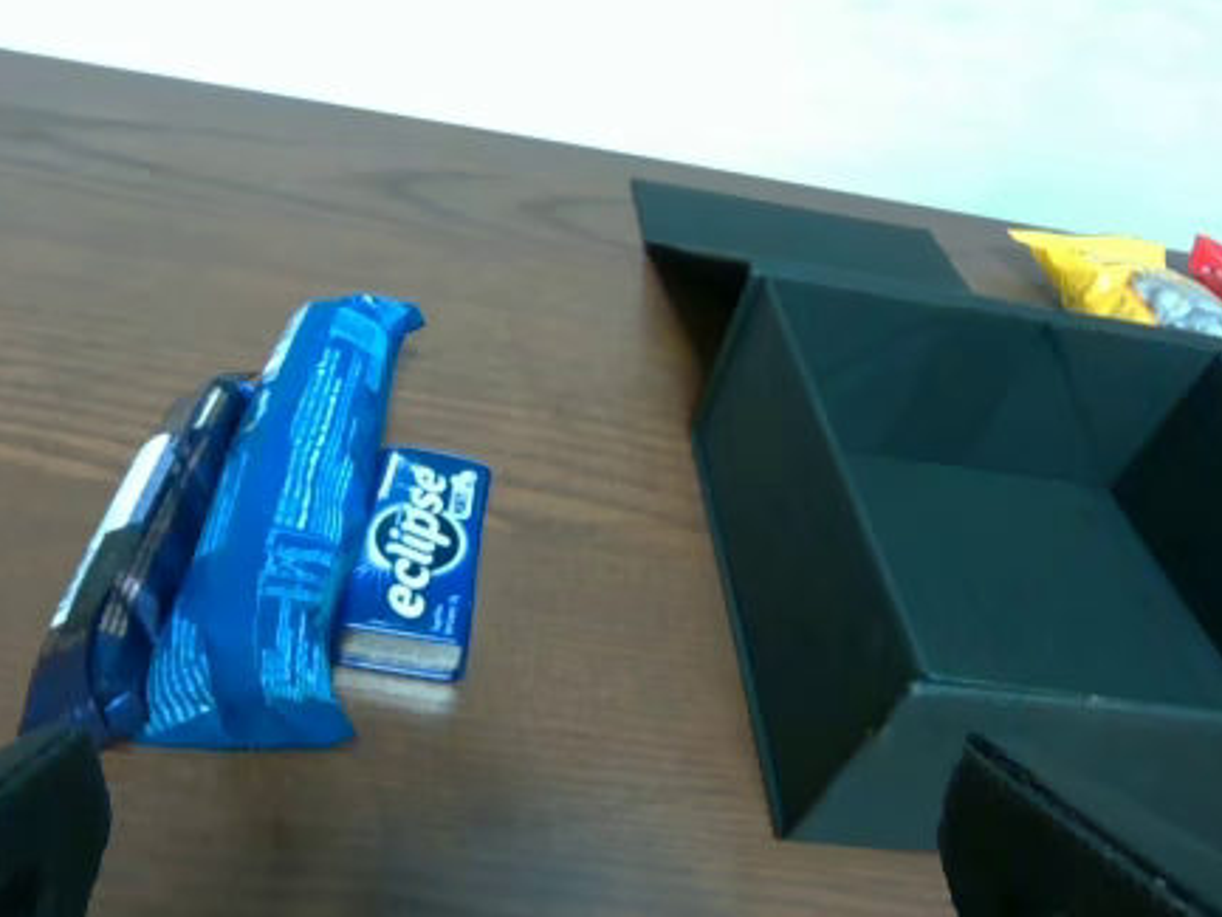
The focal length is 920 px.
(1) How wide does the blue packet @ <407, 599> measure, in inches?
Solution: Looks like 1.4 inches.
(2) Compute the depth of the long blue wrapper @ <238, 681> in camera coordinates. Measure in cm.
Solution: It's about 23.3 centimetres away.
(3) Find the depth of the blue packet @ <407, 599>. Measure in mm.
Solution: Roughly 271 millimetres from the viewpoint.
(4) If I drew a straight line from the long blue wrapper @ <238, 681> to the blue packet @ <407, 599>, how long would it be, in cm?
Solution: Just about 5.6 centimetres.
